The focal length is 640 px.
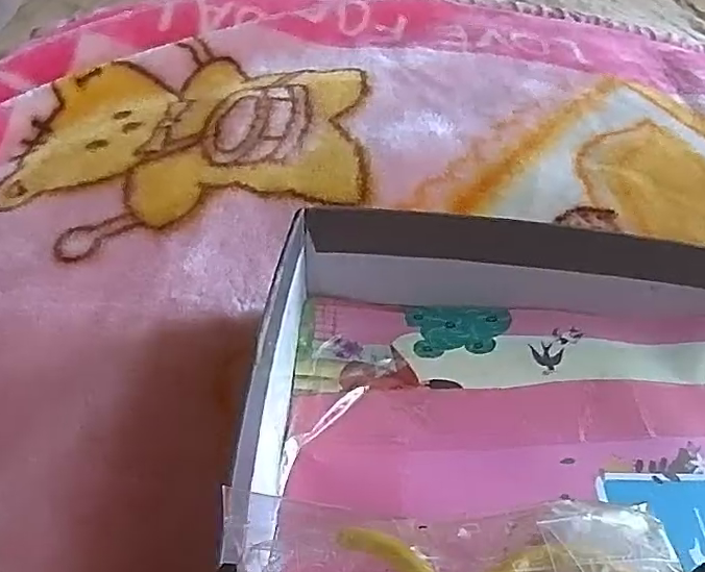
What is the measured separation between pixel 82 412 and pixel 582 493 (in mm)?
159

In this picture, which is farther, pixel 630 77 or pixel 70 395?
pixel 630 77

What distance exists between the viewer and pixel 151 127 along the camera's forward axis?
342mm

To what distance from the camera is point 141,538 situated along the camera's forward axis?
0.161 meters

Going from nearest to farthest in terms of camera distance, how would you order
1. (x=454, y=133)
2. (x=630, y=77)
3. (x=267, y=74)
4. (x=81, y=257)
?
1. (x=81, y=257)
2. (x=454, y=133)
3. (x=267, y=74)
4. (x=630, y=77)

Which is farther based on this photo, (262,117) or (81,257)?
(262,117)

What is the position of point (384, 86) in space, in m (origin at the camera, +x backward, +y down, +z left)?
(-0.385, -0.123, -0.016)

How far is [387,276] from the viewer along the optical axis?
22.6cm

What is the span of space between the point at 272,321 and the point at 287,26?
0.334m

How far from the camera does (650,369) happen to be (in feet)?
0.697

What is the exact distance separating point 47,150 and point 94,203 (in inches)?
3.13

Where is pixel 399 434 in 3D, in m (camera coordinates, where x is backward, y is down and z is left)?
(-0.189, 0.045, -0.014)

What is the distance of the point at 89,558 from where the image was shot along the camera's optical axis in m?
0.155

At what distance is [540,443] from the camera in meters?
0.187

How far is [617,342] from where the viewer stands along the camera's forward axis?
0.222m

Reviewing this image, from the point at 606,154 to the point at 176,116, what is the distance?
0.799ft

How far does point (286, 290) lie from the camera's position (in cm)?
19.6

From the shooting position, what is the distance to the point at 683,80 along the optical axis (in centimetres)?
46.9

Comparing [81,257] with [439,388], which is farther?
[81,257]

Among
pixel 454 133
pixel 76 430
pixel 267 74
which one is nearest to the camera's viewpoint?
pixel 76 430

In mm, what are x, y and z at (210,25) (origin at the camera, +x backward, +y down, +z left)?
(-443, -195, 110)

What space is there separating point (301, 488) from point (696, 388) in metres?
0.144

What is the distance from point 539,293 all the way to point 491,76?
238 mm
